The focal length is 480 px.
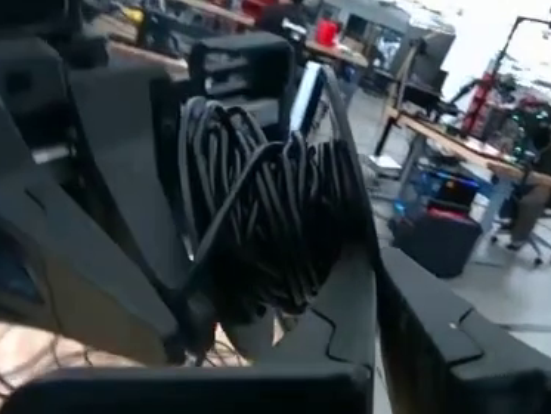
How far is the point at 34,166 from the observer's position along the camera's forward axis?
5.13 inches

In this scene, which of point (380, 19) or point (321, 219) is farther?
point (380, 19)

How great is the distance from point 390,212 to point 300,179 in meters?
3.437

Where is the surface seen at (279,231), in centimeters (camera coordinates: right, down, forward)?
(0.2, 0.6, 12.1)

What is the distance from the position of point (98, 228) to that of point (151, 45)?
2.093 m

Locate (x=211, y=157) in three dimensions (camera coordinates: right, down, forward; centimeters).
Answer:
(-1.7, -1.4, 13.2)

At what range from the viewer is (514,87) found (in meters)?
3.362

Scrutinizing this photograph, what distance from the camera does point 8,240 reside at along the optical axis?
12.4 cm

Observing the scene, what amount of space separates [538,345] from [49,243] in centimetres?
281.1

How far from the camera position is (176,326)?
4.43 inches

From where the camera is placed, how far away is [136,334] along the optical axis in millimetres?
111

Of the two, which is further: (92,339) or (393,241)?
(393,241)

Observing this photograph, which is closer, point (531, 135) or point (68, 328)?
point (68, 328)

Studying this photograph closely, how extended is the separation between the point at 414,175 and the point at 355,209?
355.1cm

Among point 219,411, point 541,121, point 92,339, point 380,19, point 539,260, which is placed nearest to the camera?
point 219,411

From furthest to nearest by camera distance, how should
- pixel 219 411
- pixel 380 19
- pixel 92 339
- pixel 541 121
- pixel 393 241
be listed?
1. pixel 380 19
2. pixel 541 121
3. pixel 393 241
4. pixel 92 339
5. pixel 219 411

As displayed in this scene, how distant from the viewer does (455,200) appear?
9.941 feet

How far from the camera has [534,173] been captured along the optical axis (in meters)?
2.930

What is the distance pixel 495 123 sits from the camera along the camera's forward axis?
3375 millimetres

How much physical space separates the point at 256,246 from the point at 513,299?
316.5 cm

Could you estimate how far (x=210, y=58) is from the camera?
0.166m

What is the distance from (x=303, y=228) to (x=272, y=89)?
0.076m

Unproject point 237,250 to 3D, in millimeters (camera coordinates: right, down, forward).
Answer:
(-10, 11, 126)
